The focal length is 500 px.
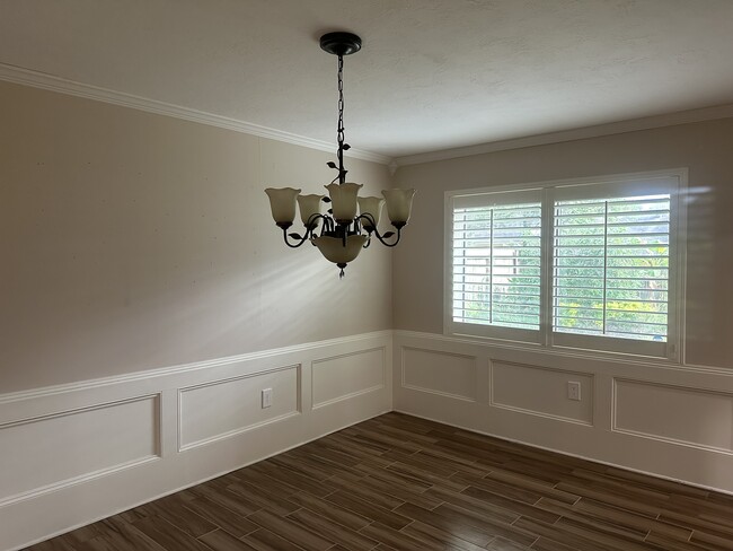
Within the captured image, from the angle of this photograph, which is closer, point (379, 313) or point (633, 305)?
point (633, 305)

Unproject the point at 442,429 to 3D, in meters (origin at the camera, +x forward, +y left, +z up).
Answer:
(4.57, -0.70, -1.41)

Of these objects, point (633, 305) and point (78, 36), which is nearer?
point (78, 36)

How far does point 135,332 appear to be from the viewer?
3141 mm

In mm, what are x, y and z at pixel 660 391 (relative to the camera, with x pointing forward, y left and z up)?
(3549, -2097, -825)

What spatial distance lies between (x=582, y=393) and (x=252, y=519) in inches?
103

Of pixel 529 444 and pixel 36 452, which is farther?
pixel 529 444

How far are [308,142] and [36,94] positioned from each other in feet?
6.47

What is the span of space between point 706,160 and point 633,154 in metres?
0.46

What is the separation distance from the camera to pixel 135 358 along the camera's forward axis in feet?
10.3

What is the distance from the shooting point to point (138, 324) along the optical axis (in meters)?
3.15

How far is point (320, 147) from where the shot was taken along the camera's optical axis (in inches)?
170

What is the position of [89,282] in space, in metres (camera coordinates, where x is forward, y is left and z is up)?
(2.94, 1.64, -0.04)

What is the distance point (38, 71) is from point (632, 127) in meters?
3.81

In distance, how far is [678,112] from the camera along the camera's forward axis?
3408 millimetres

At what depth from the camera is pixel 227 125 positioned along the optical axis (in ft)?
11.8

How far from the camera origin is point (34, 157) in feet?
8.95

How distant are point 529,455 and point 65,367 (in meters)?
3.35

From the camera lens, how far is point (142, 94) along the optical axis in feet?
9.96

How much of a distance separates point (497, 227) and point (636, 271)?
1153 millimetres

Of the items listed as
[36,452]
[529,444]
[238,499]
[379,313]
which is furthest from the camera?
[379,313]

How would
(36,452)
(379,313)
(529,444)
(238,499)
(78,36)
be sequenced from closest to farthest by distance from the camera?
(78,36), (36,452), (238,499), (529,444), (379,313)

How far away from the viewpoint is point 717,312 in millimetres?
3336
